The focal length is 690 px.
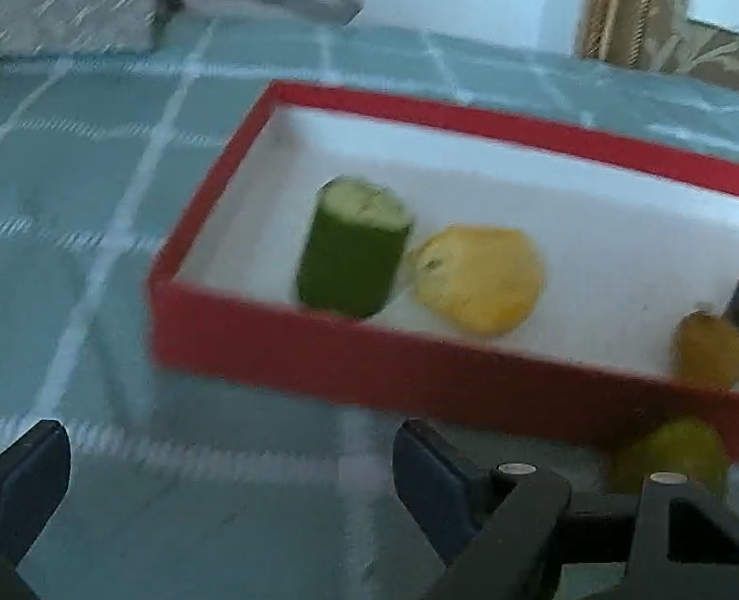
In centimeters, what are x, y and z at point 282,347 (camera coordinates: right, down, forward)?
(-2.5, 1.4, 19.7)

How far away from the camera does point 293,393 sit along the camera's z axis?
0.682ft

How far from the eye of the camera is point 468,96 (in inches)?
18.19

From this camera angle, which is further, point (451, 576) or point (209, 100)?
point (209, 100)

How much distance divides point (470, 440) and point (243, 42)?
0.395 m

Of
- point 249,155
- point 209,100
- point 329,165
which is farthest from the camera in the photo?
point 209,100

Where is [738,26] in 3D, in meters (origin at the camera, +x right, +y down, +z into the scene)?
(0.452, -0.307, 0.695)

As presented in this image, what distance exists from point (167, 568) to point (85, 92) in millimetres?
322

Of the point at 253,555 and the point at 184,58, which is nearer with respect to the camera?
the point at 253,555

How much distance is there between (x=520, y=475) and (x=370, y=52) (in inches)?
18.18

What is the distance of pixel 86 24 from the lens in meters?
0.413

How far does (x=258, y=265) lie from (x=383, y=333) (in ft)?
0.277

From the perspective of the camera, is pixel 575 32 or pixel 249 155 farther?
pixel 575 32

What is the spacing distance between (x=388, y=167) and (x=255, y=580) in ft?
0.767

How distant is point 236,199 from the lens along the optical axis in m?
0.276

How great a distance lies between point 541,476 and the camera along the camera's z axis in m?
0.103

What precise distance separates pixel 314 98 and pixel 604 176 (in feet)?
0.520

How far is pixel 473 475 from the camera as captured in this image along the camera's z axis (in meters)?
0.113

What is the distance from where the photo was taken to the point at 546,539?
0.085m

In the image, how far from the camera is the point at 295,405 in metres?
0.207

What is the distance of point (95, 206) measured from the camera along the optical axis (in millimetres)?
278

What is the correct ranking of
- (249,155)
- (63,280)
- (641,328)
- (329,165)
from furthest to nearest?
(329,165), (249,155), (641,328), (63,280)

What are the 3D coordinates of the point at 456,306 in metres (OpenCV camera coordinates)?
(0.030, 0.002, 0.235)
